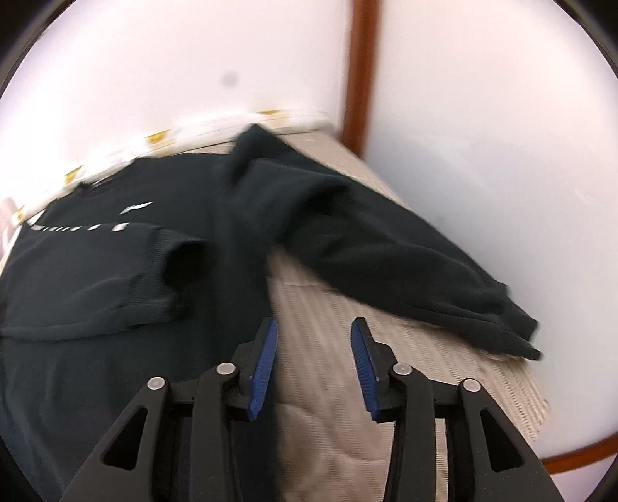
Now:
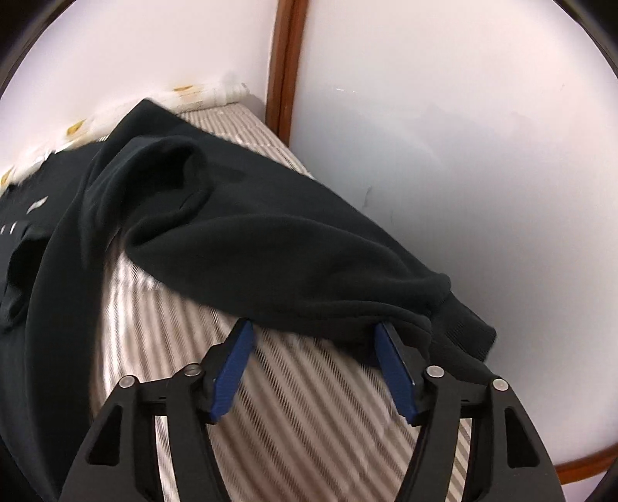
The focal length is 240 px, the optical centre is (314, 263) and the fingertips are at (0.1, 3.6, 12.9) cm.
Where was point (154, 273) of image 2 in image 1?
[333, 280]
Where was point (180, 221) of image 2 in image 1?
[340, 242]
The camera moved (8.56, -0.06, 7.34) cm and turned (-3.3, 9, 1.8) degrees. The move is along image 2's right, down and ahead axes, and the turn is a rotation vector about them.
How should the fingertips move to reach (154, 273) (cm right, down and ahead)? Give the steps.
Same point in image 1: (333, 280)
Lens distortion: too large to triangulate
Depth by eye ≈ 13.6 cm
Right of the camera ≈ -10.8 cm
Down from the camera ≈ 0.7 cm
Offset = (right, down, depth) - fingertips = (-10.8, 0.7, 13.6) - (0.1, 3.6, 12.9) = (-10.9, -2.9, 0.7) cm
Between the fingers? no
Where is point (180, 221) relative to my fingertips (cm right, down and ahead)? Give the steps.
Same point in image 1: (340, 242)
Lens distortion: too large to triangulate
Depth by eye ≈ 14.6 cm
Right of the camera ≈ -9.3 cm
Down from the camera ≈ -3.0 cm
Offset = (right, down, depth) - fingertips = (-9.3, -3.0, 14.6) - (0.1, 3.6, 12.9) = (-9.4, -6.6, 1.7) cm
Between the fingers? no
